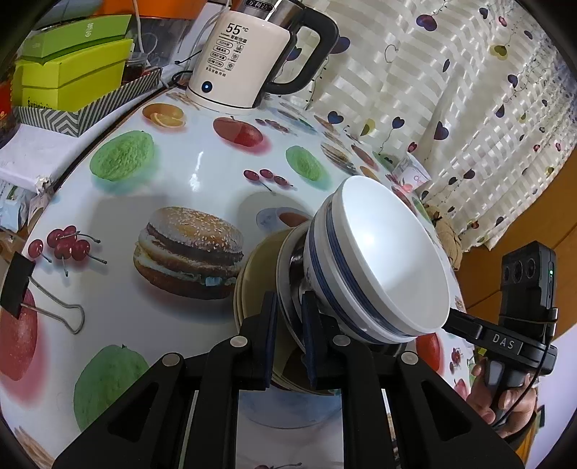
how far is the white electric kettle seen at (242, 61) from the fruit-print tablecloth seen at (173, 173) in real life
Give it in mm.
Close to 216 mm.

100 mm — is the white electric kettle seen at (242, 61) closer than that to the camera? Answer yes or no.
No.

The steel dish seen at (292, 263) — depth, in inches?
Depth: 5.4 in.

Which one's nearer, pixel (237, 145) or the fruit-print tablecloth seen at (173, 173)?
That's the fruit-print tablecloth seen at (173, 173).

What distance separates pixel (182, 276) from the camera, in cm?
It's roughly 15.8 cm from the lens.

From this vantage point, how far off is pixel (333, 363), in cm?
Looks like 7.0 cm.

